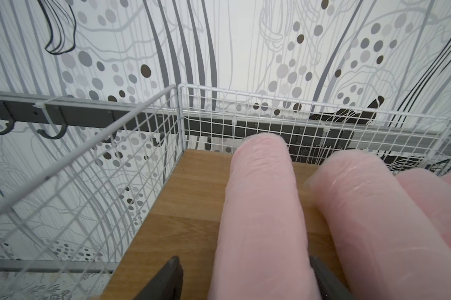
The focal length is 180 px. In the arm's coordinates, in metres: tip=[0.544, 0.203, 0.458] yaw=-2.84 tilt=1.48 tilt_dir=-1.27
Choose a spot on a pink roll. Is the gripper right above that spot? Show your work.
Pink roll: pixel (411, 283)
Going straight down, the gripper lands at: (242, 288)
Error right in the picture: about 0.069 m
Error up in the picture: about -0.014 m (measured parallel to the ground, though from here the point appears above the landing spot)
Picture right, in the arm's axes = (cos(yaw), sin(yaw)) = (cos(-2.84), sin(-2.84)) = (-0.955, -0.297)
Picture up, in the arm's axes = (-sin(yaw), cos(yaw)) = (0.297, -0.955)
Move = error right * picture right + error up * picture up = 0.069 * (-0.955, -0.297) + (-0.014) * (0.297, -0.955) = (-0.070, -0.007) m
Goal = tip + move = (0.544, 0.203) + (-0.070, -0.007) = (0.474, 0.196) m
Length of the move = sqrt((-0.070)^2 + (-0.007)^2) = 0.070 m
Lined up (within 0.02 m)? 0.070 >= 0.02, so no
